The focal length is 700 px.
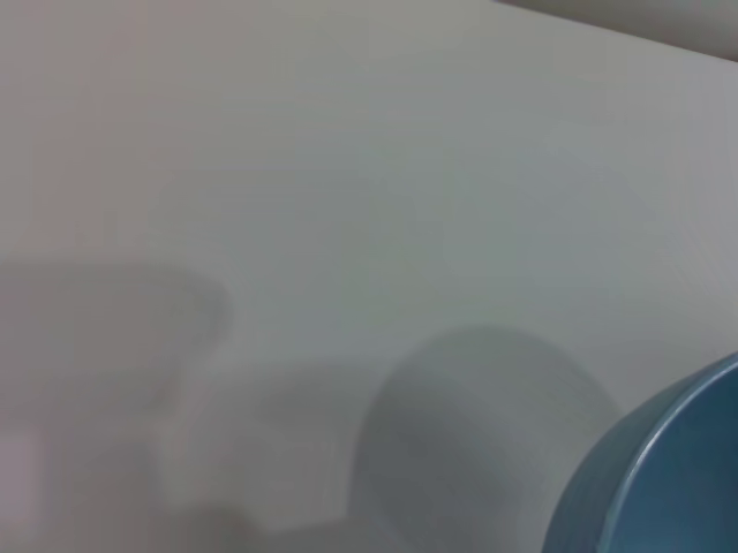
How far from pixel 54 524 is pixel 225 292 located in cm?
8.9

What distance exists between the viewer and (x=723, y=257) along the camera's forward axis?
386mm

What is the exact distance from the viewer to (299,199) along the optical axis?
27.5cm

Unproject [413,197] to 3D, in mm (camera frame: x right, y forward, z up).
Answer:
(22, 303, 35)

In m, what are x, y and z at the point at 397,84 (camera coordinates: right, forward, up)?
(0.017, 0.328, 0.091)

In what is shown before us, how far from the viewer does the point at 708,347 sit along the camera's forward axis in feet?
1.14

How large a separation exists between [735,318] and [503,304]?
0.15 meters

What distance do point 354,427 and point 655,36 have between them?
1.266 ft

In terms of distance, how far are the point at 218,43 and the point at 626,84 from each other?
0.25 meters

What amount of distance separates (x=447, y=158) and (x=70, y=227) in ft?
0.55

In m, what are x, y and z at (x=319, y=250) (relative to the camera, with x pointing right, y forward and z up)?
(-0.016, 0.270, 0.011)

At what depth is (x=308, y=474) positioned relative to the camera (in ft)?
0.76

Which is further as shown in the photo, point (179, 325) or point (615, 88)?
point (615, 88)

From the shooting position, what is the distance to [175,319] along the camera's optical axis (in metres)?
0.23

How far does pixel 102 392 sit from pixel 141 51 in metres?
0.14

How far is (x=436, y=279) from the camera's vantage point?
0.951 ft

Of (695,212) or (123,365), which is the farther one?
(695,212)

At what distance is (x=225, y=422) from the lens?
226 millimetres

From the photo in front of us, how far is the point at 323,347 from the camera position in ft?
0.83

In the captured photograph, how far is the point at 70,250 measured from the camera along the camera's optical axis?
0.23m

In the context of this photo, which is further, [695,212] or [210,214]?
[695,212]
